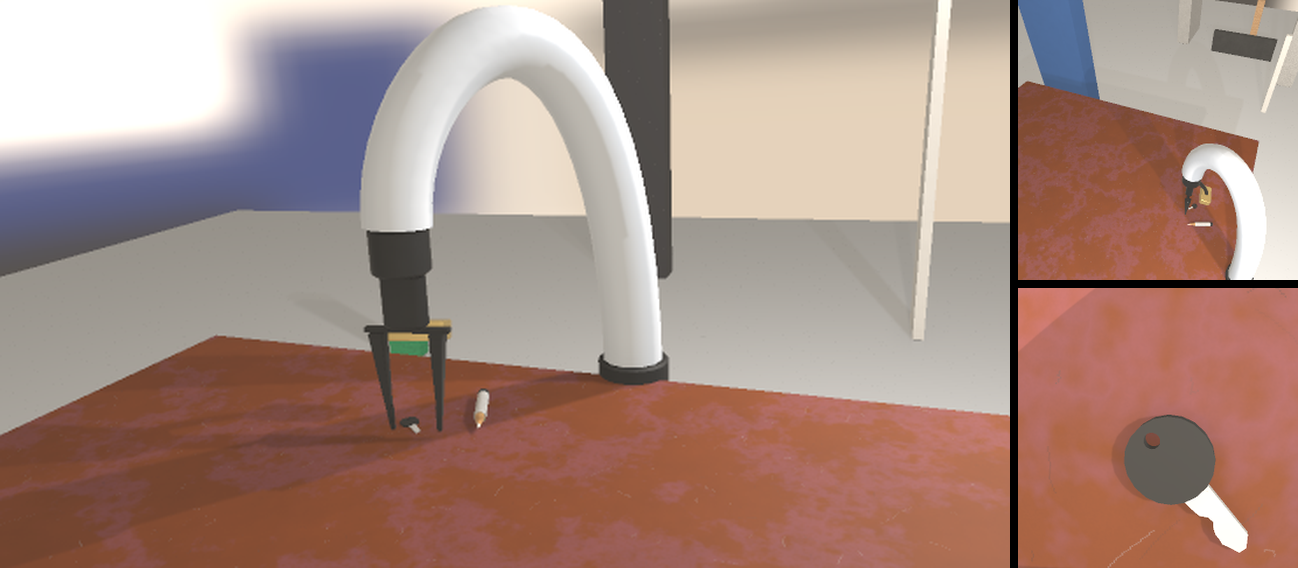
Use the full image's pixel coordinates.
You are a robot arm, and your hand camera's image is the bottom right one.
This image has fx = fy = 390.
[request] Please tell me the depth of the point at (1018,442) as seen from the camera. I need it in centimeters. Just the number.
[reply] 10.1
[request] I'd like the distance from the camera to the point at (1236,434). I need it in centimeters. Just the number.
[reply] 9.1
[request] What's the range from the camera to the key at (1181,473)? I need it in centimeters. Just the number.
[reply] 9.2
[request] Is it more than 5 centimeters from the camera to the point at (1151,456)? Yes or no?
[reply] yes
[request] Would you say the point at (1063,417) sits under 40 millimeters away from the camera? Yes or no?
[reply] no
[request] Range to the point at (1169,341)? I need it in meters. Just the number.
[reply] 0.089
